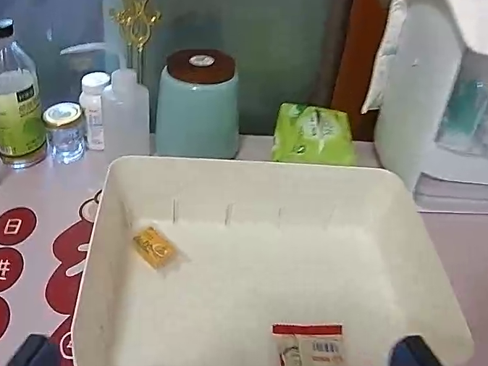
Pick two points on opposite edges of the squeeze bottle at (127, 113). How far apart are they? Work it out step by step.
Physical span ≈ 5.9 cm
Edges: (103, 115), (149, 112)
Span in the image = √((149 − 103)² + (115 − 112)²) = 46 px
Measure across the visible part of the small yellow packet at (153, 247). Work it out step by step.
Physical span ≈ 4.7 cm
Edges: (138, 232), (169, 263)
Span in the image = √((169 − 138)² + (263 − 232)²) = 44 px
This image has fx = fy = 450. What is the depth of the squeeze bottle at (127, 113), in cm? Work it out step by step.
Depth = focal length × physical span / span in the image = 450 × 5.9 / 46 = 57.7 cm
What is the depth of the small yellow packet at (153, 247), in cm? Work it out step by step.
Depth = focal length × physical span / span in the image = 450 × 4.7 / 44 = 48.1 cm
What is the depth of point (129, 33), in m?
0.571
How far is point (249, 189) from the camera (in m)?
0.480
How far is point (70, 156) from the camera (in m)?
0.582
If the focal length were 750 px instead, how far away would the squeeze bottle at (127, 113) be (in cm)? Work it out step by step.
Depth = focal length × physical span / span in the image = 750 × 5.9 / 46 = 96.2 cm
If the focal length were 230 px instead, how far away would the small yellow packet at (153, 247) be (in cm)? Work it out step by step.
Depth = focal length × physical span / span in the image = 230 × 4.7 / 44 = 24.6 cm
